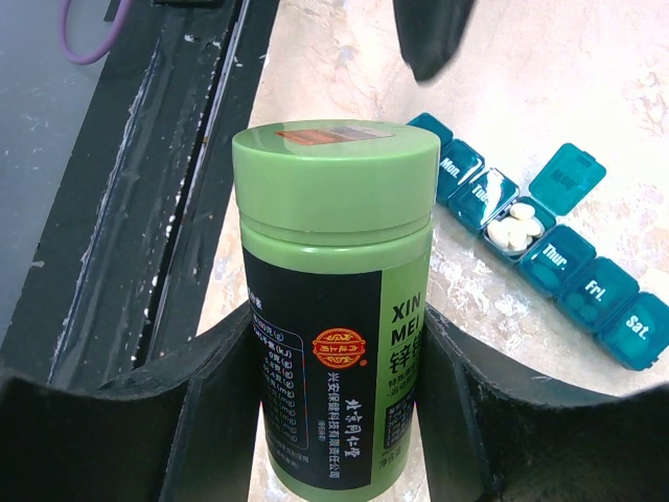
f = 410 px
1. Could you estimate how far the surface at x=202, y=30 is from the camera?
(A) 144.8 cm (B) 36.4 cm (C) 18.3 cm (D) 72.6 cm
(B) 36.4 cm
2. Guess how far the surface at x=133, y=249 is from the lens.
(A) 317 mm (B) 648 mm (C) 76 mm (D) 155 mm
(A) 317 mm
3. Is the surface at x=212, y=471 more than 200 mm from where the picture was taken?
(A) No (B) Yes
(A) No
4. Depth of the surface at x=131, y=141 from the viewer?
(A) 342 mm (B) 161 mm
(A) 342 mm
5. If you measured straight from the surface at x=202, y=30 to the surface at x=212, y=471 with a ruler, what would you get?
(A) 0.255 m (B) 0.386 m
(B) 0.386 m
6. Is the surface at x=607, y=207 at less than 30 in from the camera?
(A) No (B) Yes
(B) Yes
